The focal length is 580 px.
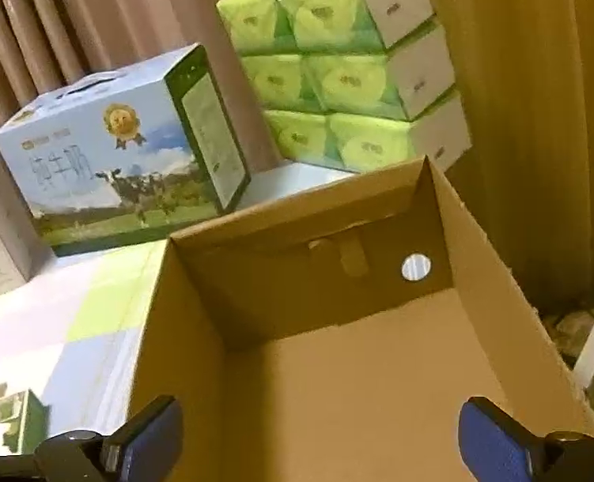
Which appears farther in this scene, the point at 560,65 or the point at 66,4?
the point at 66,4

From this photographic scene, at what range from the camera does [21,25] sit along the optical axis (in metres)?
1.392

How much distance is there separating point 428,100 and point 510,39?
0.696 ft

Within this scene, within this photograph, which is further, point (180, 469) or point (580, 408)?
point (180, 469)

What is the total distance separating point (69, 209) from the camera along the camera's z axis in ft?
2.407

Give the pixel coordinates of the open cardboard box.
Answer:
[487, 265]

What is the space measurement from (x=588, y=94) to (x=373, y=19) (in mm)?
408

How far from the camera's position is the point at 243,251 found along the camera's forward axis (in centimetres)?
45.9

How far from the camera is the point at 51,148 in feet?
2.247

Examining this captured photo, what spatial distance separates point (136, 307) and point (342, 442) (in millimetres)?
316

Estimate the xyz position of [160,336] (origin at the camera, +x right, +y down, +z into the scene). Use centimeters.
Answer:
(-8.9, 6.1, 37.6)

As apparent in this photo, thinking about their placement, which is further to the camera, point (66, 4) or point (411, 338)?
point (66, 4)

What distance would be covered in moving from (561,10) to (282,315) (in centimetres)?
56.1

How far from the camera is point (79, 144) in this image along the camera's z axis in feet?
2.213

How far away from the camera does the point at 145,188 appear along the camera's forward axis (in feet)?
2.272

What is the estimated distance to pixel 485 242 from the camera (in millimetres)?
328

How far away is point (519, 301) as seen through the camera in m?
0.284

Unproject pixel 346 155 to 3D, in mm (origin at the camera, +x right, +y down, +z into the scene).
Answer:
(59, -104, 711)
